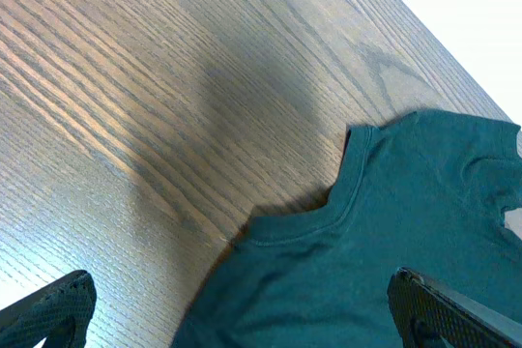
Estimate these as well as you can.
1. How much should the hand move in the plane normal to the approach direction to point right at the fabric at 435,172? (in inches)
8.3 inches to the right; 3.0 inches down
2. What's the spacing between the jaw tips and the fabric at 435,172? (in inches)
12.8 inches
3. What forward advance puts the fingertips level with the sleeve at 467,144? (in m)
0.274 meters
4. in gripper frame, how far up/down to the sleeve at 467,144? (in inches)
2.2 inches down
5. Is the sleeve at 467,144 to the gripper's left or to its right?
Right
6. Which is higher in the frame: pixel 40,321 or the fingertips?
The fingertips
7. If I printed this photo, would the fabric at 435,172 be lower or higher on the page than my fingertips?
Higher
